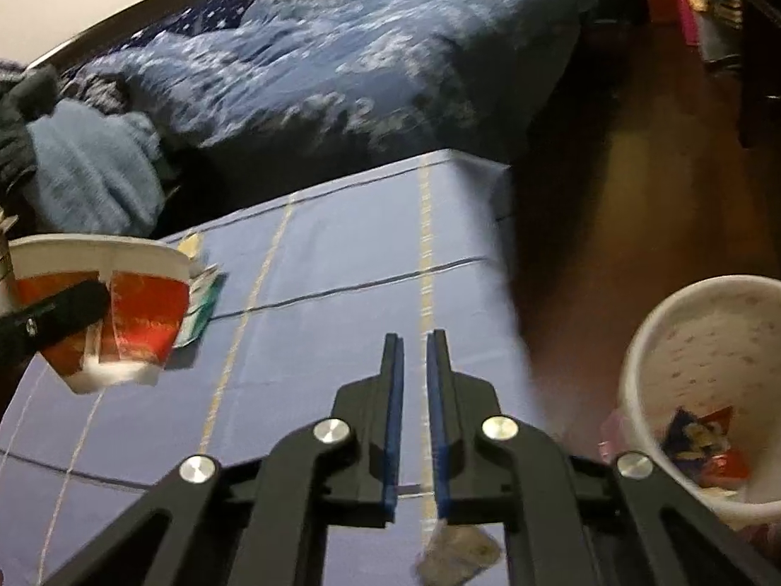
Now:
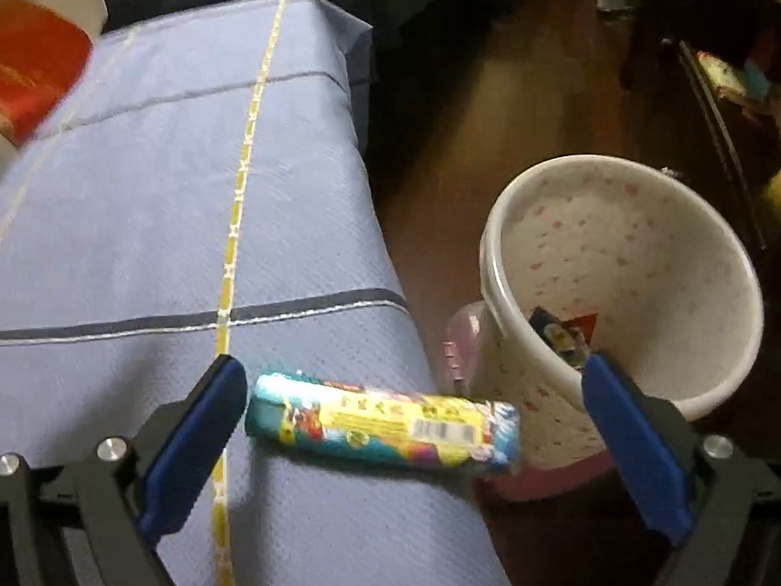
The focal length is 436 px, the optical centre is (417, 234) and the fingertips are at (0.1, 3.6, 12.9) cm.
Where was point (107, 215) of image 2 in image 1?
[311, 398]
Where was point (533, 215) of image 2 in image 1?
[667, 339]
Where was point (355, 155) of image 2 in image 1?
[515, 346]
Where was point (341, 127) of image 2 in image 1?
[505, 316]
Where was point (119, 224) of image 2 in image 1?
[324, 406]
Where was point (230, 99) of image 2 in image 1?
[404, 289]
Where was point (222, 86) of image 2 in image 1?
[394, 276]
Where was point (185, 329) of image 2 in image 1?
[397, 497]
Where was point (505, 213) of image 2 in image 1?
[643, 346]
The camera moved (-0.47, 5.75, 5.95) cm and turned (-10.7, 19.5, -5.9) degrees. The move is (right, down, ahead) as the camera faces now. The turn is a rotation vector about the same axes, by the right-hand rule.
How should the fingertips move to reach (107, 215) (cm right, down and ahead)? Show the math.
Same point in image 1: (311, 398)
Lens distortion: too large to triangulate
Estimated depth ~ 17.2 cm
Right of the camera ~ -15.1 cm
Down from the camera ~ -0.9 cm
From the fingertips = (right, down, depth) - fingertips = (-15.1, -0.9, 17.2) - (0.1, 3.6, 12.9) = (-15.2, -4.5, 4.3) cm
Would the fingertips close on that exact spot? no
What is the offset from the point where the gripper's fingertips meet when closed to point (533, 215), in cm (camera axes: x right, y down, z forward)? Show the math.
Same point in image 1: (667, 339)
Lens distortion: too large to triangulate
Estimated depth ~ 35.3 cm
Right of the camera ~ 9.6 cm
Down from the camera ~ -1.6 cm
From the fingertips = (right, down, depth) - fingertips = (9.6, -1.6, 35.3) - (0.1, 3.6, 12.9) = (9.5, -5.2, 22.4) cm
Would the fingertips close on that exact spot? no
